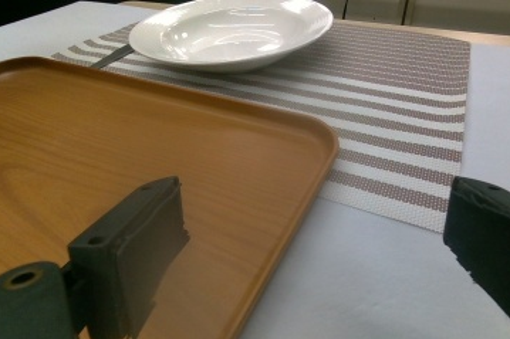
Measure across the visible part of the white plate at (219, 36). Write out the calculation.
True span ≈ 18.8 cm
Edges: (129, 36), (320, 36)
Span in the image = 320 - 129 = 191 px
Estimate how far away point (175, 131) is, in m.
0.23
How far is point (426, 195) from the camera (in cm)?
18.1
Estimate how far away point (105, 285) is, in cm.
6.3
